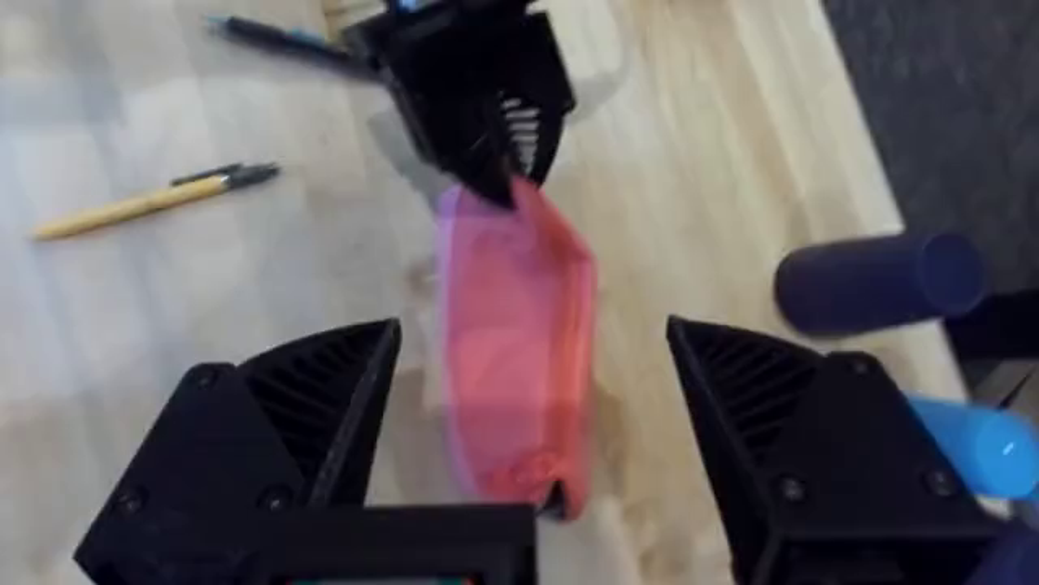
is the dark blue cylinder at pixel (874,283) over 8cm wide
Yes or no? No.
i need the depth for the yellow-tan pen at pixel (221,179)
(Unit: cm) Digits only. 37.7
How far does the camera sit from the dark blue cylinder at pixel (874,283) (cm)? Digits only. 38.1
